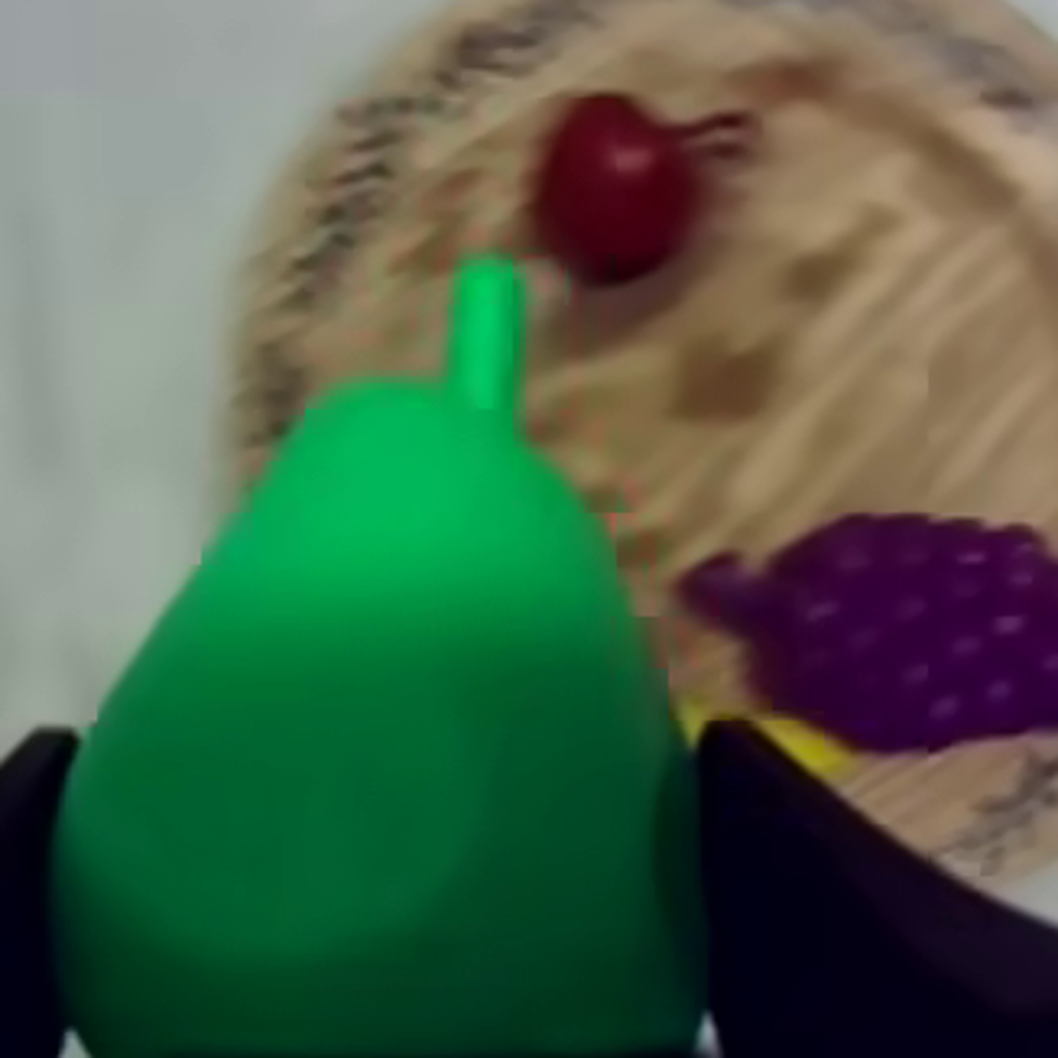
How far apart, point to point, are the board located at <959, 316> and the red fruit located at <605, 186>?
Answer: About 12.1 cm.
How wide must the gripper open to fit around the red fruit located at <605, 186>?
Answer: About 4.8 cm.
